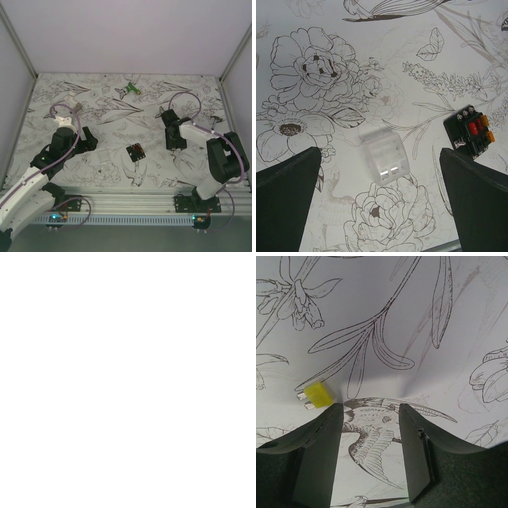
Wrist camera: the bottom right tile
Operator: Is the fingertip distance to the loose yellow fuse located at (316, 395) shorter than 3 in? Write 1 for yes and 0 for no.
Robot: 1
